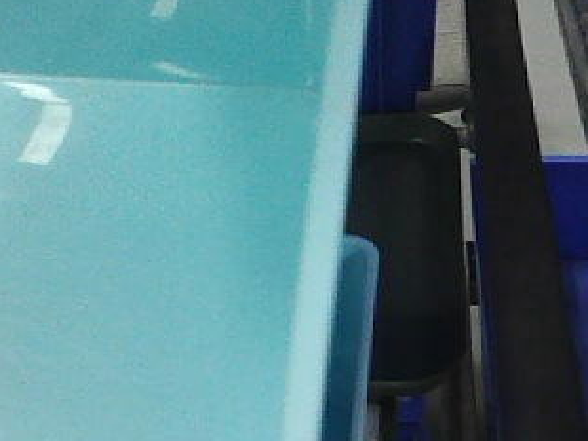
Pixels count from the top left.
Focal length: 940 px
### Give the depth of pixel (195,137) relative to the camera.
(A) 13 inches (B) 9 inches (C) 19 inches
B

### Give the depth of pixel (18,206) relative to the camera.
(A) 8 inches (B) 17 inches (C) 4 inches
A

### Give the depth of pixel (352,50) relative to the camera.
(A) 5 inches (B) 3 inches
A

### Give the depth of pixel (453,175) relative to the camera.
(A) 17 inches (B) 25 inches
B

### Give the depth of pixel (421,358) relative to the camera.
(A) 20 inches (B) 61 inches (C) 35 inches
A

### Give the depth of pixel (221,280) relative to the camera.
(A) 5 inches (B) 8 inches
B

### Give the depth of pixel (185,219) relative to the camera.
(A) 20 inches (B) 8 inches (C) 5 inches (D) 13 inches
B

